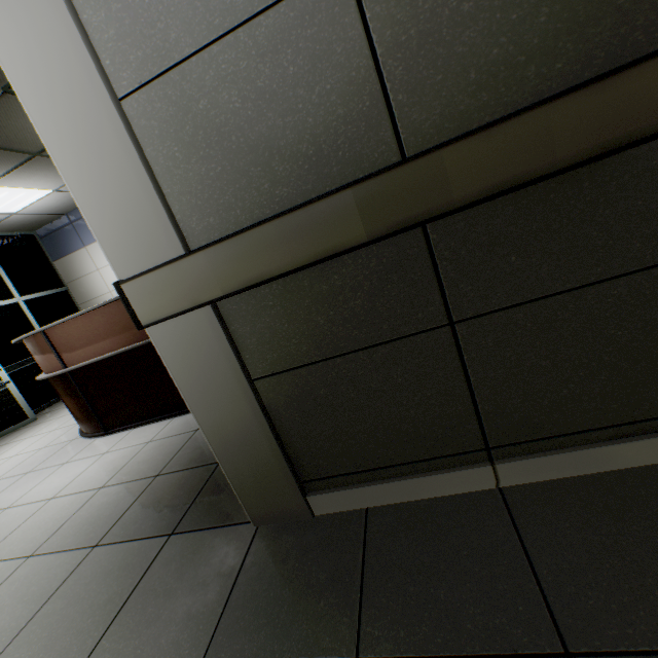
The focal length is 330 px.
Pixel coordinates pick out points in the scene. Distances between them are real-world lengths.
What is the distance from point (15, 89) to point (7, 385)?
6.07 metres

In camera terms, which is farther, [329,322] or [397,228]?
[329,322]

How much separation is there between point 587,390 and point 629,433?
21cm

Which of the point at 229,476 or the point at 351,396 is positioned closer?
the point at 351,396

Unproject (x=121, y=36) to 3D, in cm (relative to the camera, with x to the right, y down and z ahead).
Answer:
(-59, -83, 93)

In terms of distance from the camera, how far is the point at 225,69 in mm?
915

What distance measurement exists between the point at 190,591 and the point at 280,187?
59.0 inches

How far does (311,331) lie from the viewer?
44.5 inches

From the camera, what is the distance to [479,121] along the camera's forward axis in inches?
33.8

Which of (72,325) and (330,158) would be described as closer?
(330,158)

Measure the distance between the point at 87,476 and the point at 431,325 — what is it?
2942 millimetres

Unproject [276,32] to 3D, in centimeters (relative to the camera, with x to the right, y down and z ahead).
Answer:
(-14, -78, 87)

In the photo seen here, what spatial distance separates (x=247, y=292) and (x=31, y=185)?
601 cm

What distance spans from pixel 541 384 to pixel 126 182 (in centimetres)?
146

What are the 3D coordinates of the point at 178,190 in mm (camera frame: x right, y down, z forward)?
(-480, -440, 1048)

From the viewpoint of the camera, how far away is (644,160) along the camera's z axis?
2.72 feet

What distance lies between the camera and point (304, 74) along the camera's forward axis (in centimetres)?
89

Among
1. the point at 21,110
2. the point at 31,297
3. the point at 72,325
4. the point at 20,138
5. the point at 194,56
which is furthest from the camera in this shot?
the point at 31,297

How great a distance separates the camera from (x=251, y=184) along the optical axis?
1005 mm

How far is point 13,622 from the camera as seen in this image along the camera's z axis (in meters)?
1.43

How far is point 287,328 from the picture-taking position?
1142mm

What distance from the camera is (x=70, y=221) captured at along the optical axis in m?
6.64

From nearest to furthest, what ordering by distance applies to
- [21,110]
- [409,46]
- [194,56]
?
1. [409,46]
2. [194,56]
3. [21,110]
